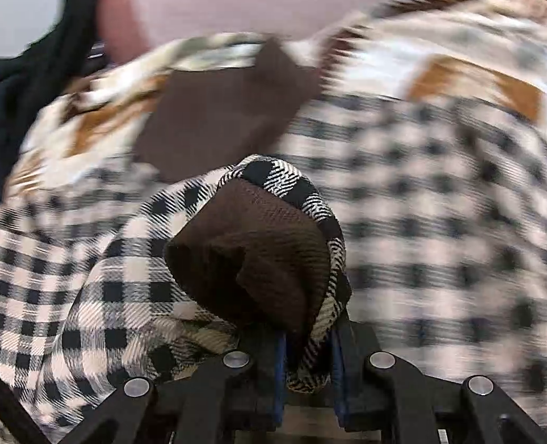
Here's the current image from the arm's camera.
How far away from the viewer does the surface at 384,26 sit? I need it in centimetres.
Around 29.7 cm.
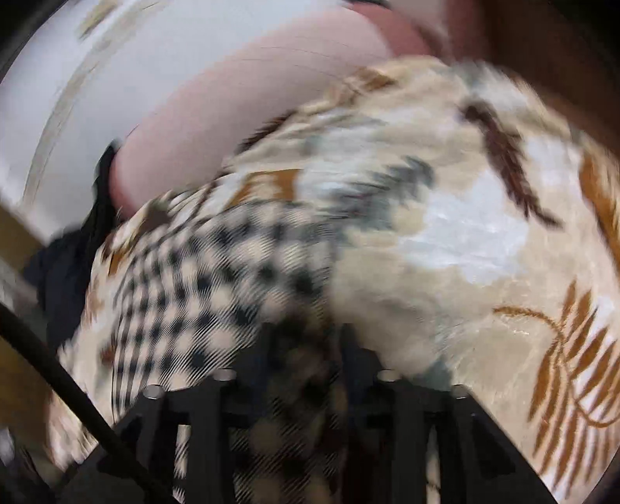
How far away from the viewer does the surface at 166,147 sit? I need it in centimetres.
Around 40.7 cm.
